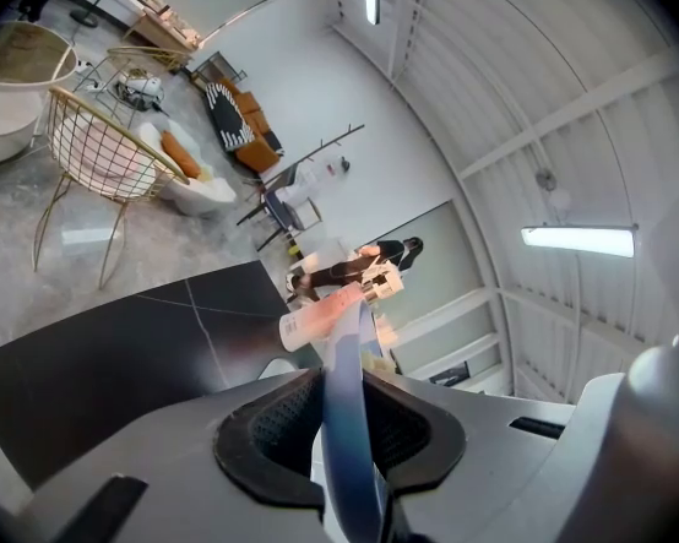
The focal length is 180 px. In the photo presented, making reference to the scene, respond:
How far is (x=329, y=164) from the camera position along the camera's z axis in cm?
239.9

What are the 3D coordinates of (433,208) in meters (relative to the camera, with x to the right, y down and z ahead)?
(1.446, -0.970, 2.649)

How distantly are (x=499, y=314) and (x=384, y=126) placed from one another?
3.726 metres

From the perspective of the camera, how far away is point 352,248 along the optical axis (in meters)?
2.827

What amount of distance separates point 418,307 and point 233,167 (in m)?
3.549

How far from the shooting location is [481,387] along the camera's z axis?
2.923 metres

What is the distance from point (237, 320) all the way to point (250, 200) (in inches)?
93.22

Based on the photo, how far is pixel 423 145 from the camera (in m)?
2.445

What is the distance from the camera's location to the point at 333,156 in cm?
245.5

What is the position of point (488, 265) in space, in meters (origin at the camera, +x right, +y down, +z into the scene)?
(2.557, -0.122, 2.733)

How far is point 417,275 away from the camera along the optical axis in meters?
2.922

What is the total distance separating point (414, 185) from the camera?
259.9cm

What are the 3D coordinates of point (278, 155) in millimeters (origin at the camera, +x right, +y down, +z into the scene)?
(-929, -1824, 2559)

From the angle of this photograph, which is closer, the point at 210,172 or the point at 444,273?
the point at 210,172

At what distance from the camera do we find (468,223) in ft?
8.731

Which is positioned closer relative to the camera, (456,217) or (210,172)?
(210,172)

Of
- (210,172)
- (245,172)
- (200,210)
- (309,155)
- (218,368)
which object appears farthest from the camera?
(245,172)

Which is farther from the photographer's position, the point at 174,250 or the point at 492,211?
the point at 492,211

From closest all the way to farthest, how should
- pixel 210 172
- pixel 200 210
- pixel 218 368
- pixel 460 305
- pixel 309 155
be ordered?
pixel 218 368 < pixel 200 210 < pixel 210 172 < pixel 309 155 < pixel 460 305

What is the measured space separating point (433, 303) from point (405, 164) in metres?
2.291

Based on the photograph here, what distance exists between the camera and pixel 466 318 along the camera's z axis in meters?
2.956

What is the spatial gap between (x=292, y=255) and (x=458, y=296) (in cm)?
286.9

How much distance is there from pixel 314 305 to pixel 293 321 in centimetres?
5.4
